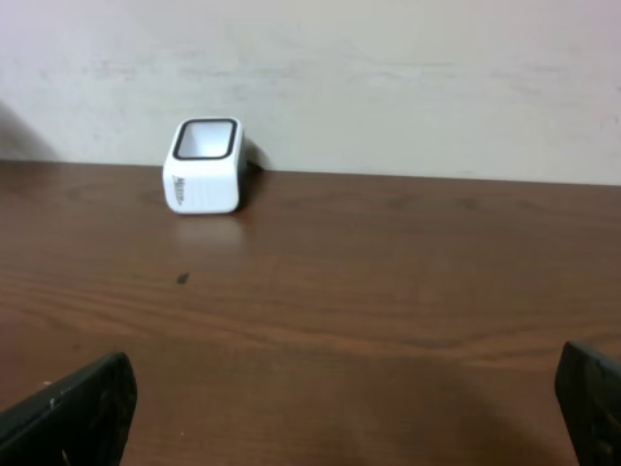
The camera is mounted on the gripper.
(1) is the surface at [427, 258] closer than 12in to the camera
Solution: no
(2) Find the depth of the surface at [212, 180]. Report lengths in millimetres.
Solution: 497mm
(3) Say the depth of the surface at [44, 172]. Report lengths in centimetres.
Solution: 66cm
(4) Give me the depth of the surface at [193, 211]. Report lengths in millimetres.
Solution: 519mm
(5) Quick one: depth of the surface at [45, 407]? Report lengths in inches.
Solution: 3in
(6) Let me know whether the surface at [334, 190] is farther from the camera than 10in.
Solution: yes
